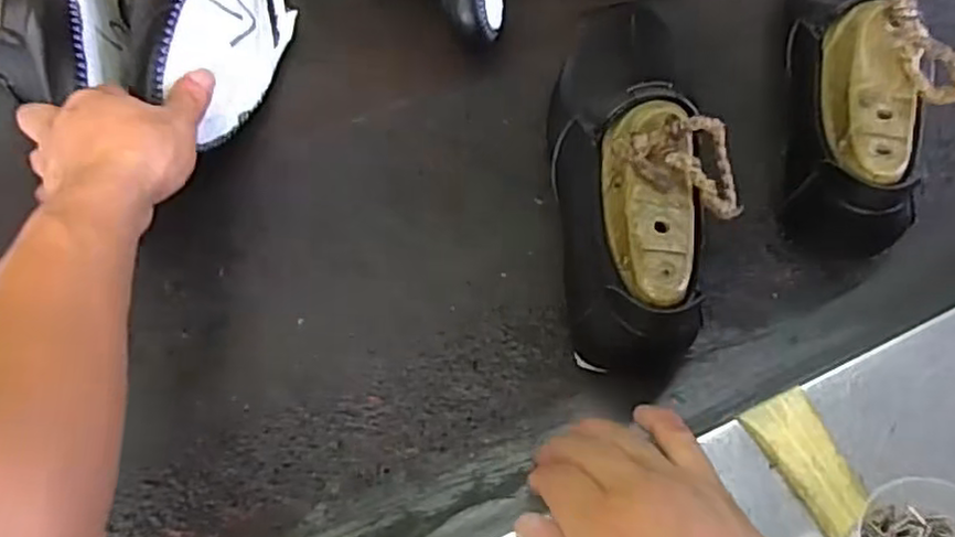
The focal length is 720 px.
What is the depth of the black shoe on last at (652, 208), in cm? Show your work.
Edge pixels: (623, 2), (664, 364)
Real size ≈ 21.8 cm
Apparent size = sqrt((664 - 623)^2 + (364 - 2)^2) = 364 px
Depth = focal length * real size / apparent size = 720 * 21.8 / 364 = 43.1 cm
